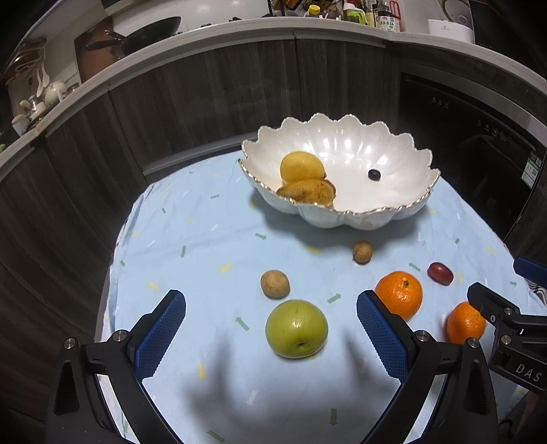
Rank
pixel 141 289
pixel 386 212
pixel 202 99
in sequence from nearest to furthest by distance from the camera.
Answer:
pixel 386 212
pixel 141 289
pixel 202 99

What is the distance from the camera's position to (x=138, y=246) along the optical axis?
0.26 metres

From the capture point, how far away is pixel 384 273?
0.20m

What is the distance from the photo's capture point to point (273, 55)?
0.46 m

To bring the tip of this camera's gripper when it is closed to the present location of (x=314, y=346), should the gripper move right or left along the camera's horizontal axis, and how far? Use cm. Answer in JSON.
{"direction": "right", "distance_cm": 3.2}

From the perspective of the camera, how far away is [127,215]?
0.71 metres

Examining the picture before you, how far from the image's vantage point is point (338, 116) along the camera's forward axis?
2.125ft

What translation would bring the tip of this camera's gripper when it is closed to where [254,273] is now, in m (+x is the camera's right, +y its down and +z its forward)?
(-0.017, 0.008, 0.088)

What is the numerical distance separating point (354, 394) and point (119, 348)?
0.17 meters

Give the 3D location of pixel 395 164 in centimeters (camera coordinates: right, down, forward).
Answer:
(20.8, -11.3, 29.3)

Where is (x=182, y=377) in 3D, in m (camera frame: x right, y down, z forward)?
(-0.080, 0.130, 0.143)

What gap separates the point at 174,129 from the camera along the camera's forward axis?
556 mm

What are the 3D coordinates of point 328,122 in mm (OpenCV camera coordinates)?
(110, -212, 355)

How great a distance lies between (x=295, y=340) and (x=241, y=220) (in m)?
0.18

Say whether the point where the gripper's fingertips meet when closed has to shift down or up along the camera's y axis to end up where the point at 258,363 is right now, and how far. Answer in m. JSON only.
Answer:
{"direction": "down", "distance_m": 0.075}

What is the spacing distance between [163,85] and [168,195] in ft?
1.31

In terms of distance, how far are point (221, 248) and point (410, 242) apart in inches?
9.09

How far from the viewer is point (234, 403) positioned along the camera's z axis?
0.417 ft

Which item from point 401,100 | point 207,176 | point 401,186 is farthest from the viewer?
point 401,100

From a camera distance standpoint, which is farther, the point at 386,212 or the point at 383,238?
the point at 383,238

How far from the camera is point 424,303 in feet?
0.53

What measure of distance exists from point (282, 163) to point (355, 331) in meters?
0.22

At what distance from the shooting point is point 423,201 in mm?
175

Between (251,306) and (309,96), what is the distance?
26.09 inches

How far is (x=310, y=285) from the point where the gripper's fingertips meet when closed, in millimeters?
83

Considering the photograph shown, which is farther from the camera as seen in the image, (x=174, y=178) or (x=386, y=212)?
(x=174, y=178)

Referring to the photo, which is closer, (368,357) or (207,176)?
(368,357)
